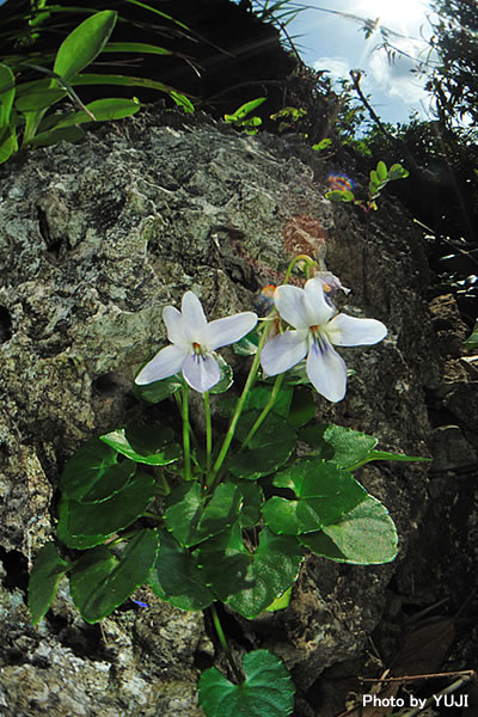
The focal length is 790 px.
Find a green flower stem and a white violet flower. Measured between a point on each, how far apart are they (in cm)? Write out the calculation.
Green flower stem: at (238, 410), depth ~ 18.3 cm
White violet flower: at (316, 337), depth ~ 16.4 cm
Offset in the image plane ~ 2.3 cm
Depth offset = 18.3 - 16.4 = 1.9 cm
Straight-line distance = sqrt(offset in the image plane**2 + depth offset**2) = sqrt(2.3**2 + 1.9**2) = 3.0 cm
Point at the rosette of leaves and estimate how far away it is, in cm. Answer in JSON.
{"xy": [219, 513], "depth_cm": 17.1}
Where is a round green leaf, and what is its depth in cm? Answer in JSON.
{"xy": [311, 497], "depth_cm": 17.6}
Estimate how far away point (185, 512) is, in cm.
17.3
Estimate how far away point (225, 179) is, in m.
0.242
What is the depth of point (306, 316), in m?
0.161
